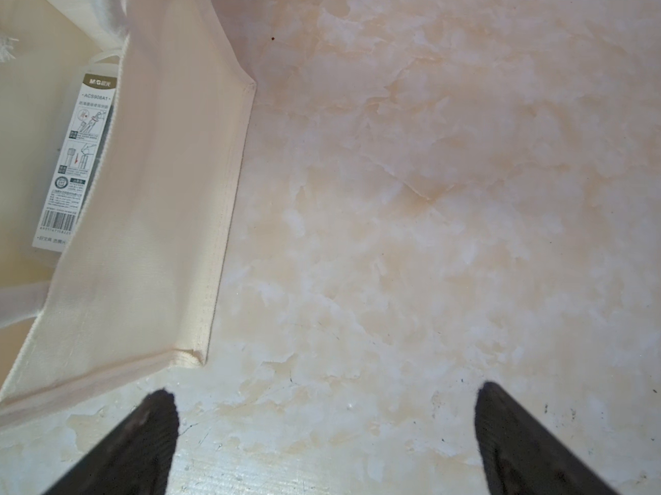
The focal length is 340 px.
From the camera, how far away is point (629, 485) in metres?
0.293

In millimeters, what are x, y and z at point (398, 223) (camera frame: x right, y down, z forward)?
(60, -21, 305)

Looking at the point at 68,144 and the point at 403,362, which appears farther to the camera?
the point at 403,362

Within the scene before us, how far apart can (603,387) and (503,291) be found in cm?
10.8

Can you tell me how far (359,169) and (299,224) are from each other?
7.2 cm

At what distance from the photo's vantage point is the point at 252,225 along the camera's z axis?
297 mm

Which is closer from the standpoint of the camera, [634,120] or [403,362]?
[403,362]

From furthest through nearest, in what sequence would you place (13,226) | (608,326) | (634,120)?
1. (634,120)
2. (608,326)
3. (13,226)

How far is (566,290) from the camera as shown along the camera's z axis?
0.308 meters

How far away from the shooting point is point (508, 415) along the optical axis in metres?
0.084

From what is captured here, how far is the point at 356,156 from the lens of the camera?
0.309m

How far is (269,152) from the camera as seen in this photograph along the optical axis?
30.5 cm

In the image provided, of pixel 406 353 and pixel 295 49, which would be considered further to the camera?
pixel 295 49

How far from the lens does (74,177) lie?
0.701 feet

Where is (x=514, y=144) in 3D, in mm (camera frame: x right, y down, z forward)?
(174, -92, 318)

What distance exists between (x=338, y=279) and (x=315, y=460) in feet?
0.431

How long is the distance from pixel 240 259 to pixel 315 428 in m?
0.140

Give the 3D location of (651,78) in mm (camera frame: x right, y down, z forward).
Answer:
(322, -159, 333)

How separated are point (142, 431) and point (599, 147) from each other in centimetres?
40.5

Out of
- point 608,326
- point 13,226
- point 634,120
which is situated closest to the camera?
point 13,226

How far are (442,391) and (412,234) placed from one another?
123 mm

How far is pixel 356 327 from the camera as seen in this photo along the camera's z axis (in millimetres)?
294

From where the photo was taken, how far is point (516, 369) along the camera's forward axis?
298 millimetres
